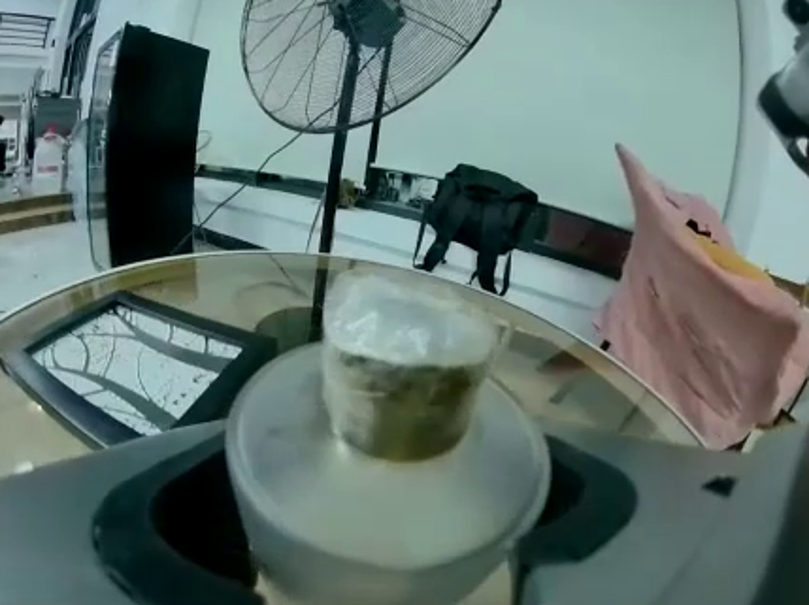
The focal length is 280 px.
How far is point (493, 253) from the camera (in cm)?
109.1
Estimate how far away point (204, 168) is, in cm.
204.1
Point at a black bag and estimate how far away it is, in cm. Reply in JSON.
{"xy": [478, 213], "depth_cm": 109.4}
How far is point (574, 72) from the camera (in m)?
0.959
